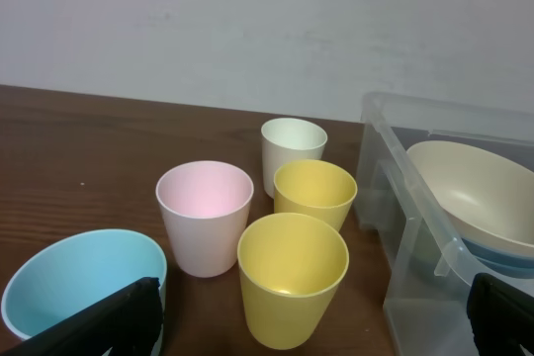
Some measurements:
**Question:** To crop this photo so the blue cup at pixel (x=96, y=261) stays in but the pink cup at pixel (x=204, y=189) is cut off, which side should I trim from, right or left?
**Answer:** Right.

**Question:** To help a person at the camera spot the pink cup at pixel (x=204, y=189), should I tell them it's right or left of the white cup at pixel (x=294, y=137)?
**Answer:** Left.

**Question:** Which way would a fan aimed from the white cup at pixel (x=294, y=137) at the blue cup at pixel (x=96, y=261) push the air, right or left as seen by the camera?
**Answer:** Left.

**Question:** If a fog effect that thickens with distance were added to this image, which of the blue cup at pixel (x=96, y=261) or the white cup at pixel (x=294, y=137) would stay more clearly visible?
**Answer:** The blue cup.

